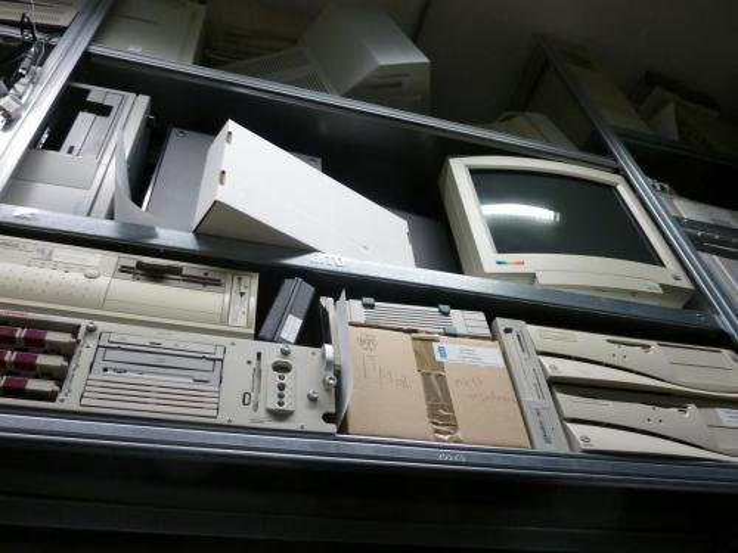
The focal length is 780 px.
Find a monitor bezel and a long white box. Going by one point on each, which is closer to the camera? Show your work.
Monitor bezel: at (557, 263), depth: about 108.2 cm
Long white box: at (291, 204), depth: about 97.6 cm
Comparison: 97.6 < 108.2
Closer: long white box
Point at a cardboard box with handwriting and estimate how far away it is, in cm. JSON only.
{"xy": [431, 390], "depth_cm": 91.8}
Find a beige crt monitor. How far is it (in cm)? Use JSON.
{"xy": [558, 230], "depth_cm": 115.2}
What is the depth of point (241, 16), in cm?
146.5
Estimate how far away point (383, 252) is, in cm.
104.4
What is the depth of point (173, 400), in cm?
79.0
